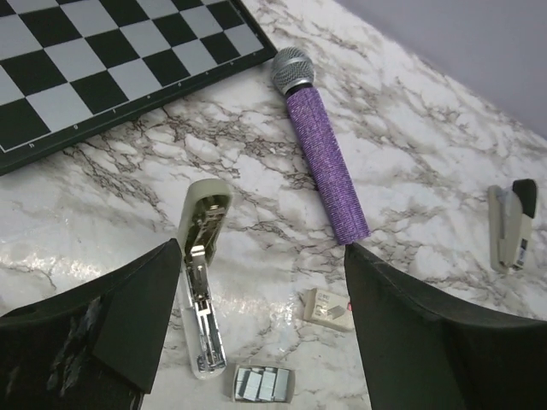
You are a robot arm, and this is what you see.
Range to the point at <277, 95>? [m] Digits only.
0.415

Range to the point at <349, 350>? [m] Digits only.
0.358

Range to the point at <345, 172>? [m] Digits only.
0.380

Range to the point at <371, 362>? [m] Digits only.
0.110

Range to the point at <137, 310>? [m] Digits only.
0.102

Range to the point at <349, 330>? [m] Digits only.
0.357

